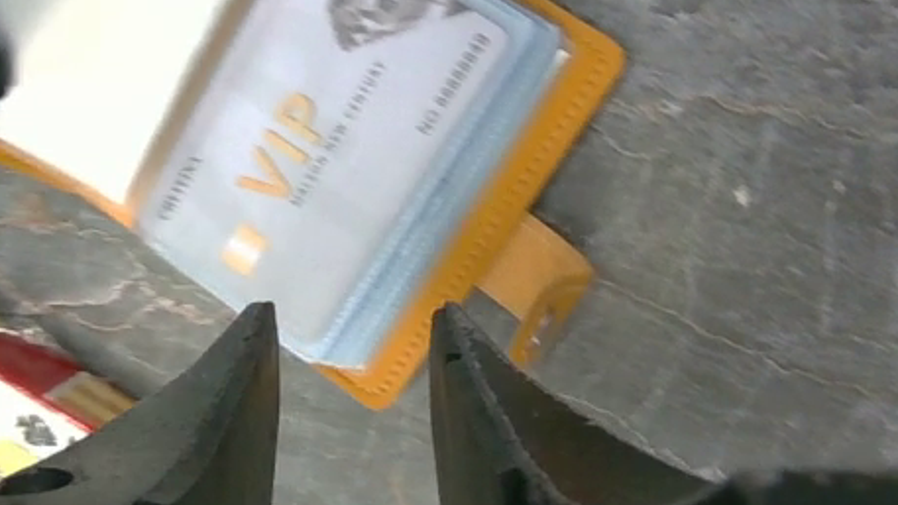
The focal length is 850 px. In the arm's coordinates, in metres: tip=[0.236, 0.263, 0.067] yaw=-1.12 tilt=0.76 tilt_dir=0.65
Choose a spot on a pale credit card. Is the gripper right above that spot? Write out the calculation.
Pale credit card: at (358, 63)
Where the gripper would land: (397, 263)
Error right in the image ≈ -0.009 m
Error up in the image ≈ 0.046 m
Image right, in the arm's axes = (cos(yaw), sin(yaw)) = (cos(-1.12), sin(-1.12)) = (0.436, -0.900)
Image up, in the arm's axes = (-sin(yaw), cos(yaw)) = (0.900, 0.436)
Move = error right * image right + error up * image up = -0.009 * (0.436, -0.900) + 0.046 * (0.900, 0.436) = (0.037, 0.028) m
Target = tip + move = (0.236, 0.263) + (0.037, 0.028) = (0.273, 0.291) m
Distance to move = sqrt(0.037^2 + 0.028^2) = 0.046 m
Lined up (within 0.02 m)? 0.046 >= 0.02, so no
